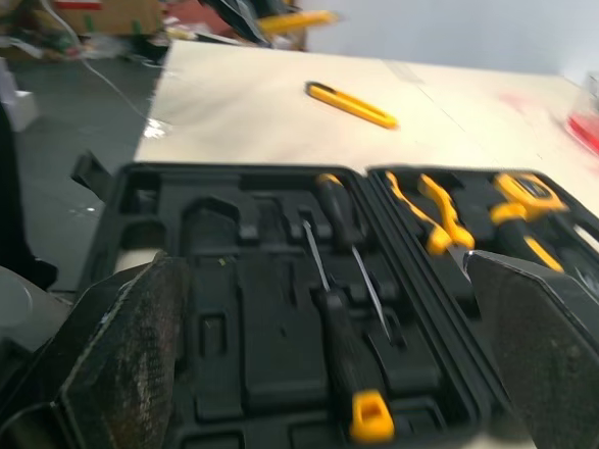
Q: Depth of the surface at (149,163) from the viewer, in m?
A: 0.310m
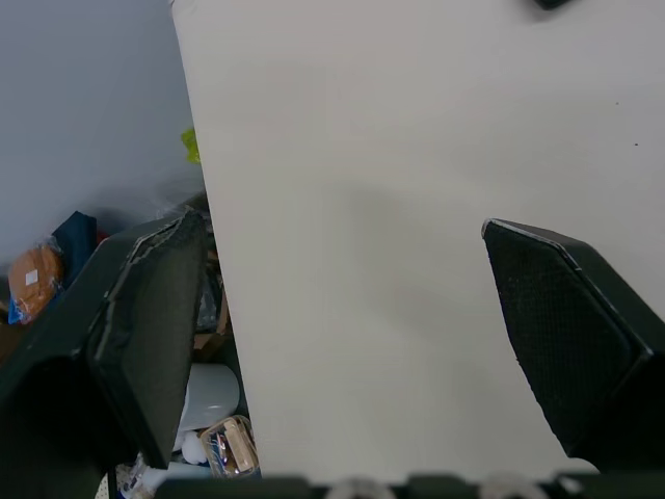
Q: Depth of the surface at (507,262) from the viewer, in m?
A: 0.090m
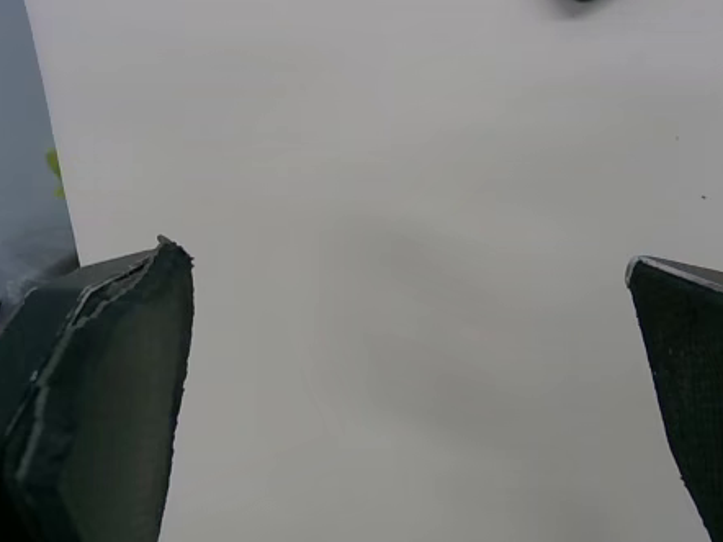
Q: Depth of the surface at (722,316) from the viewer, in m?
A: 0.073m
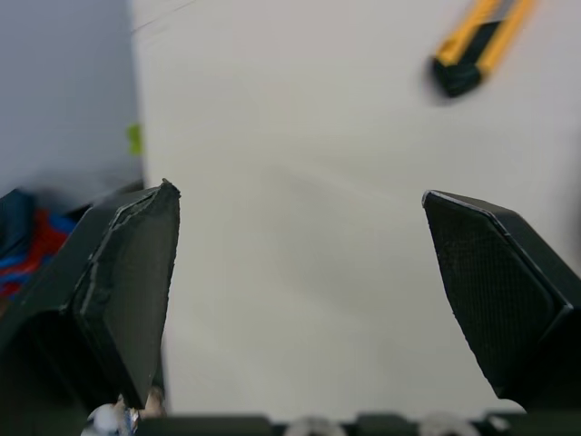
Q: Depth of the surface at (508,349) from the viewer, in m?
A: 0.066m
